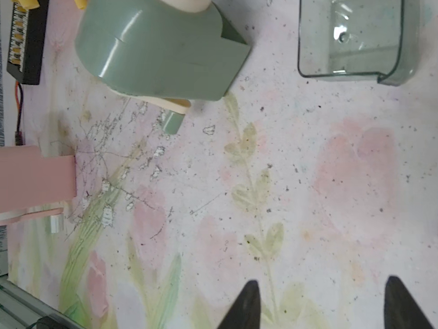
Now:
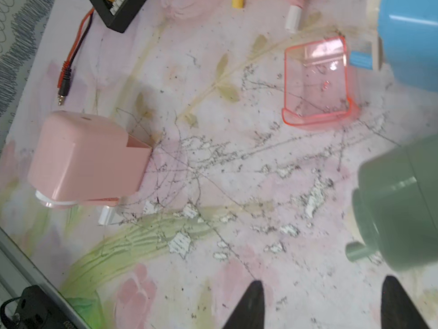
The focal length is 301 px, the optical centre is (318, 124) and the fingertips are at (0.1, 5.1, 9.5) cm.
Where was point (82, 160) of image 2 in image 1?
out of view
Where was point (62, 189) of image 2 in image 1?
out of view
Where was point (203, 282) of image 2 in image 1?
[126, 235]
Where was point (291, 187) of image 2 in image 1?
[150, 117]
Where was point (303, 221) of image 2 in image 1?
[164, 138]
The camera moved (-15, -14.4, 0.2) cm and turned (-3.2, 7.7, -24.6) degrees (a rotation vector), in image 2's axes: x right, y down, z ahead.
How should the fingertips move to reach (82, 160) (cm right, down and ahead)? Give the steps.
Match in image 1: out of view, so can't triangulate
Depth by eye ≈ 25.6 cm
Right of the camera ≈ -20.2 cm
Down from the camera ≈ 2.9 cm
From the fingertips = (right, down, depth) - fingertips = (-20.2, 2.9, 25.6) - (0.1, 5.1, 9.5) = (-20.3, -2.2, 16.1) cm
Is that point where the fingertips would close? no
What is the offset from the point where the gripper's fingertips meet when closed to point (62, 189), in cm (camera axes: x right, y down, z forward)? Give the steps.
Match in image 1: out of view, so can't triangulate
Depth by eye ≈ 25.1 cm
Right of the camera ≈ -21.4 cm
Down from the camera ≈ 5.0 cm
From the fingertips = (right, down, depth) - fingertips = (-21.4, 5.0, 25.1) - (0.1, 5.1, 9.5) = (-21.5, -0.1, 15.6) cm
Is that point where the fingertips would close? no
